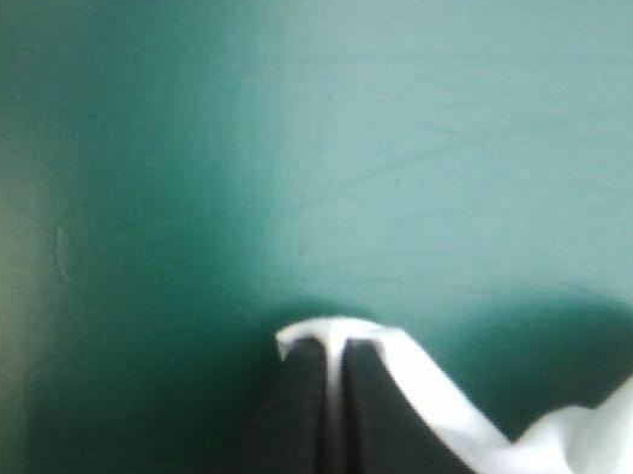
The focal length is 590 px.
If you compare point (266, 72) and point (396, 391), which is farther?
point (266, 72)

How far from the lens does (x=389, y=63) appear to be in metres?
0.14

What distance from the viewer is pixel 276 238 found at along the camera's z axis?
133 millimetres

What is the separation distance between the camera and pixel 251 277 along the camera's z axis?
0.13m

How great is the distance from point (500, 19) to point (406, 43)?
25 millimetres

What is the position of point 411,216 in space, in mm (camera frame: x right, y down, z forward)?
(22, -5, 138)

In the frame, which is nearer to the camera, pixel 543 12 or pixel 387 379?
pixel 387 379

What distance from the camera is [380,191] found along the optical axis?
137 millimetres

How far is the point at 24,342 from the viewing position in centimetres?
12.4

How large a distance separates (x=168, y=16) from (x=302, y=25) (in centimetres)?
2.8

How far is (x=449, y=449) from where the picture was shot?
0.259 ft

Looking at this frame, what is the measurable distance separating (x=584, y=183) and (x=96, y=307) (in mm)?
118

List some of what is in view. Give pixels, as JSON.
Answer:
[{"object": "T-shirt", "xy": [626, 437]}]

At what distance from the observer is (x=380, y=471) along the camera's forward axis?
73 millimetres

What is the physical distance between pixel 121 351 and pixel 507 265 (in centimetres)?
9.0

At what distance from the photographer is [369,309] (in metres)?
0.14

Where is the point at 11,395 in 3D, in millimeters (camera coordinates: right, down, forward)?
(-62, 32, 124)
